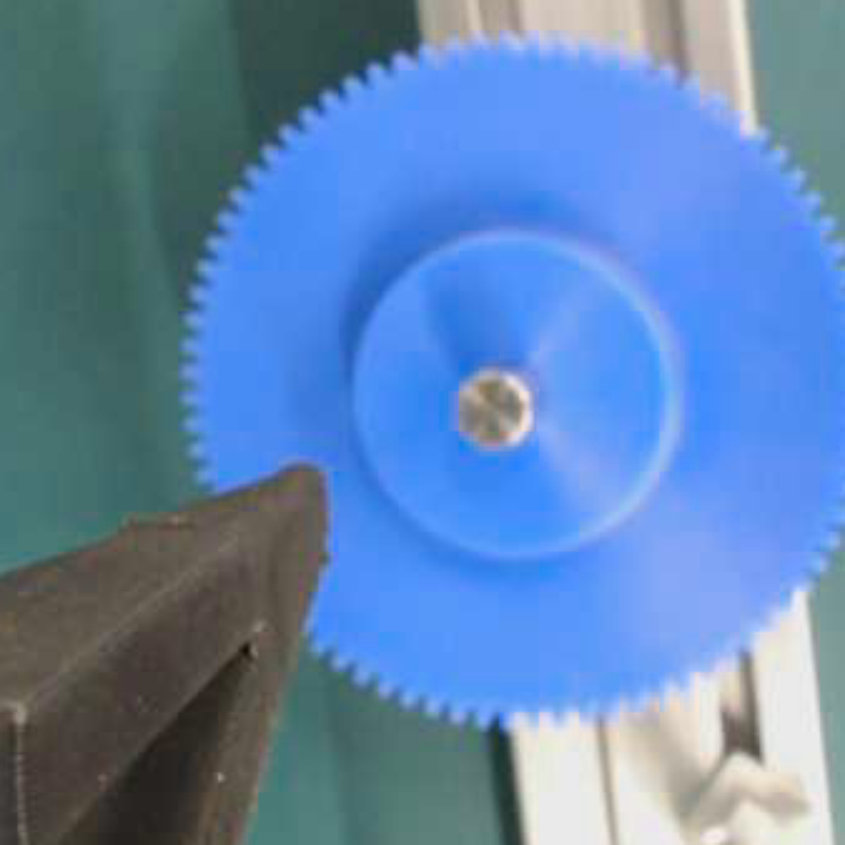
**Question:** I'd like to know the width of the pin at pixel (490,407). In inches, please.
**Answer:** 0.5 inches.

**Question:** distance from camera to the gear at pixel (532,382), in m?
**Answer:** 0.254 meters.

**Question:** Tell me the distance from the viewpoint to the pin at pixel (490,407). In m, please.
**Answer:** 0.243 meters.

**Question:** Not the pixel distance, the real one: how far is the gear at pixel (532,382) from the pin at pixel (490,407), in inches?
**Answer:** 0.5 inches.

